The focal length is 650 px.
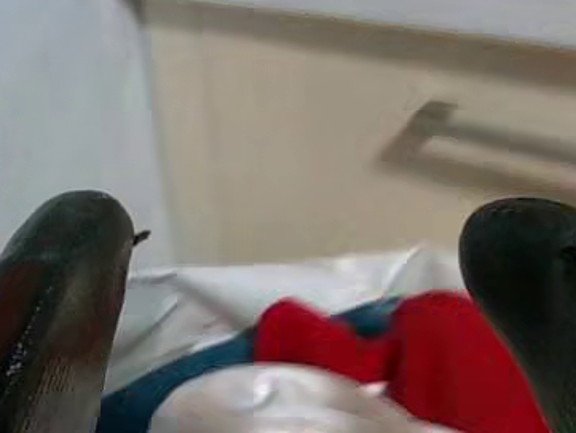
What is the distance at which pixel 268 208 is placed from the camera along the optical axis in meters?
0.496

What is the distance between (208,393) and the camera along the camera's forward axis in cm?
20.0

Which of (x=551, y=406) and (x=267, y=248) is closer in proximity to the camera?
(x=551, y=406)

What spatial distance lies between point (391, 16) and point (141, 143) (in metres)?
0.265

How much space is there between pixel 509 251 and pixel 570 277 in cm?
1.4

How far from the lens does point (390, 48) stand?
370 millimetres

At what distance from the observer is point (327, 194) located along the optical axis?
454 mm

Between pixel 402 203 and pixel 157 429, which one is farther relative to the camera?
pixel 402 203

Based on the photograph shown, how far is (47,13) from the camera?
0.428 m

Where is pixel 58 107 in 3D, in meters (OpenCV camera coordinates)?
(-0.168, -0.079, 0.460)

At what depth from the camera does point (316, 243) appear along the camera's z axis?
48.3 cm

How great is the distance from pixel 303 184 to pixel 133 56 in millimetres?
173

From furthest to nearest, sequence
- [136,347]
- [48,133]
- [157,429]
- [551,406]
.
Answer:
[48,133] → [136,347] → [157,429] → [551,406]

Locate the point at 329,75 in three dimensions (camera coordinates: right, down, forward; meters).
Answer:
(0.026, -0.089, 0.406)

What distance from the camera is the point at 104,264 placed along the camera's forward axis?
0.290 feet

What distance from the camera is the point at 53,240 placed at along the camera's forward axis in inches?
3.18

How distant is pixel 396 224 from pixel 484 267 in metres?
0.332
